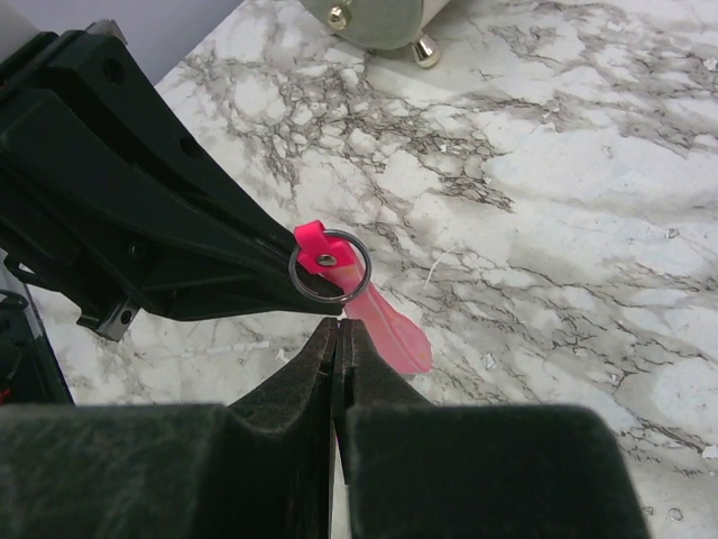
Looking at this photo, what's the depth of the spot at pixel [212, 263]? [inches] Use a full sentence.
Along the camera's viewing axis, the spot at pixel [212, 263] is 6.8 in out.
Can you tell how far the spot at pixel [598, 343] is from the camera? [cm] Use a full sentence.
The spot at pixel [598, 343] appears at a camera distance of 27.1 cm.
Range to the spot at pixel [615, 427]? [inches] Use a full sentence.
The spot at pixel [615, 427] has a depth from the camera of 9.8 in.
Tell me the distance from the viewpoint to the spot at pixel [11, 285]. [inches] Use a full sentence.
Looking through the camera, the spot at pixel [11, 285] is about 20.8 in away.
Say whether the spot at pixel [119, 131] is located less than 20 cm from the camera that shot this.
yep
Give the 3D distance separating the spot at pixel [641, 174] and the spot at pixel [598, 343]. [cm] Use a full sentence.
The straight-line distance between the spot at pixel [641, 174] and the spot at pixel [598, 343] is 13.0 cm.
